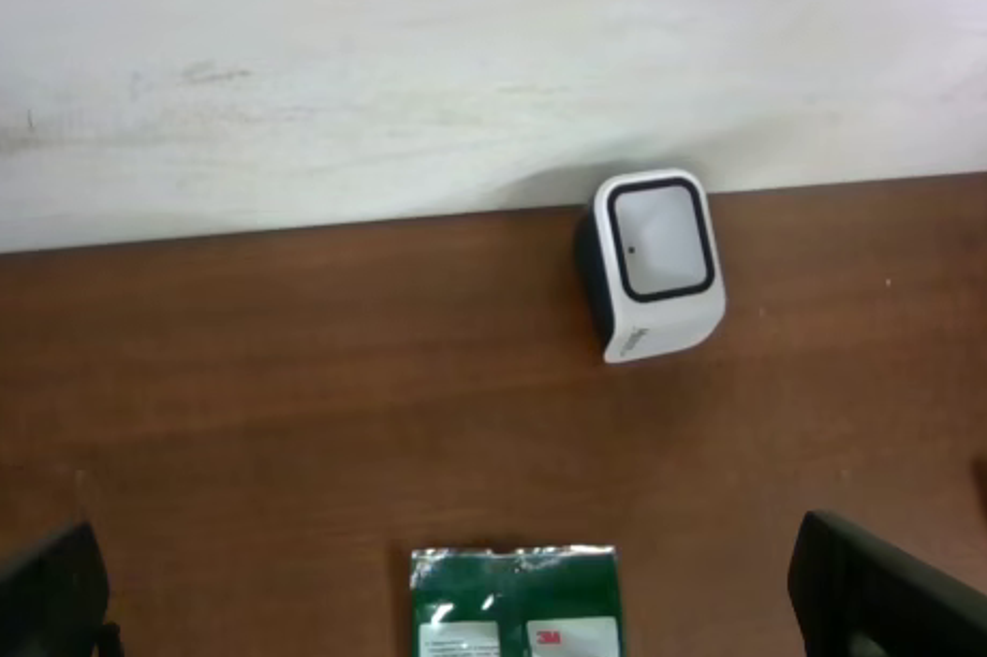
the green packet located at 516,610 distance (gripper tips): 39.6 cm.
